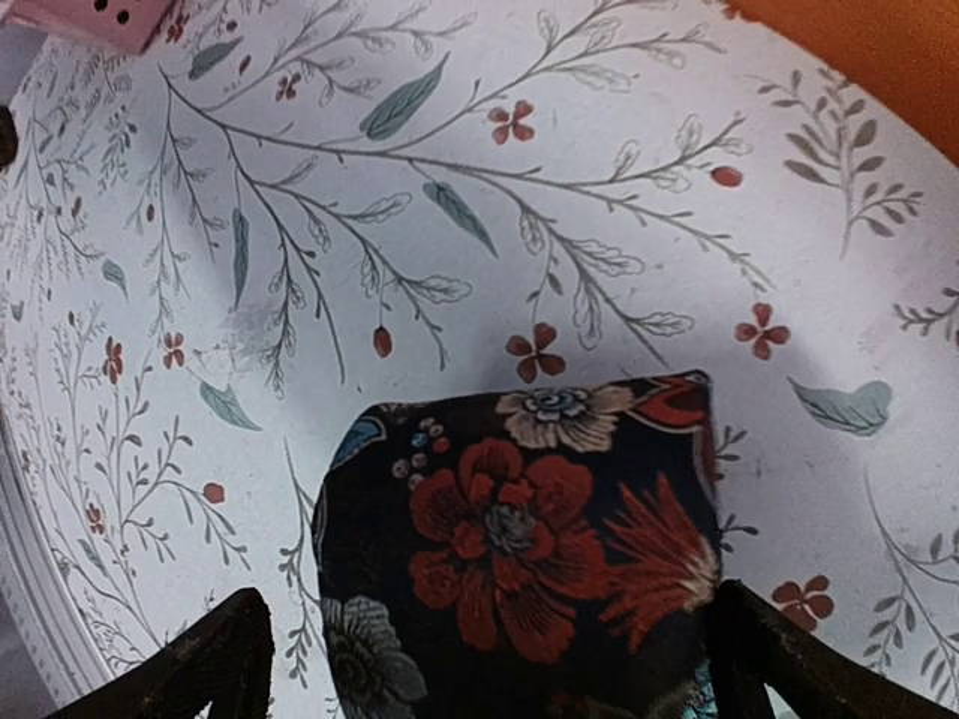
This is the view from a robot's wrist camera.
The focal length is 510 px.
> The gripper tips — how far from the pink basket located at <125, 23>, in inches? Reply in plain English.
Distance from the fingertips to the pink basket: 11.6 in.
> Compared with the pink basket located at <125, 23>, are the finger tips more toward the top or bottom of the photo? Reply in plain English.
The finger tips are closer to the bottom edge than the pink basket located at <125, 23>.
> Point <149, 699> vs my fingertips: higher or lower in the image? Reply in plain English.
Point <149, 699> is lower in the image.
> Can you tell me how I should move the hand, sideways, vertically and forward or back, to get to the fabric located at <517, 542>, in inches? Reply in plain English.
My fingers reach the fabric located at <517, 542> once I move 0.1 in right, 1.4 in up and 0.5 in back.
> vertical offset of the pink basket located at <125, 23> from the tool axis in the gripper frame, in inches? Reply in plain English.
In the gripper's frame, the vertical correction needed to align with the pink basket located at <125, 23> is 6.4 in up.
